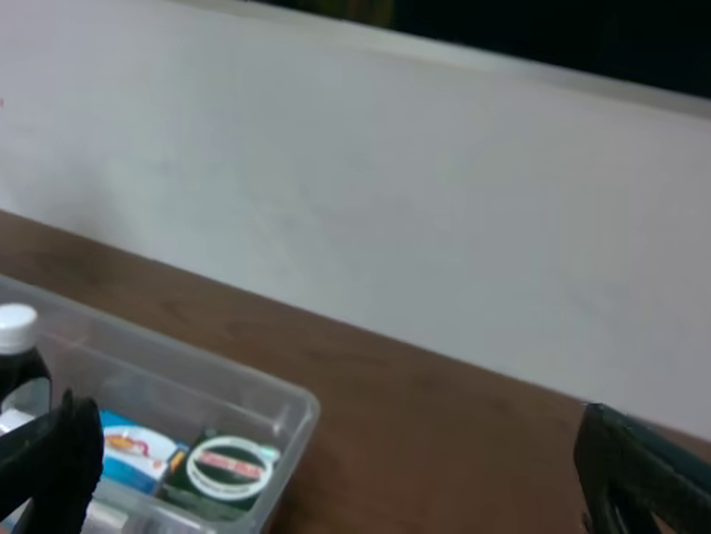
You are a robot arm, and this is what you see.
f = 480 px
Query: Do we move right or left to line up with the container at pixel (153, 378)?
Result: Left
Query: The white ribbed cap at pixel (11, 321): how far in front of the fingers, along the direction the hand points (cm)? Round it.
Result: 20 centimetres
Query: the bottle less than 20 centimetres from the end effector fingertips
Return a boolean.
Result: False
Query: What is the projected distance from the fingertips to the container at pixel (153, 378) along the approach direction (cm)? Round it.
Result: 23 centimetres
Query: left or right for the white ribbed cap at pixel (11, 321)
Result: Left
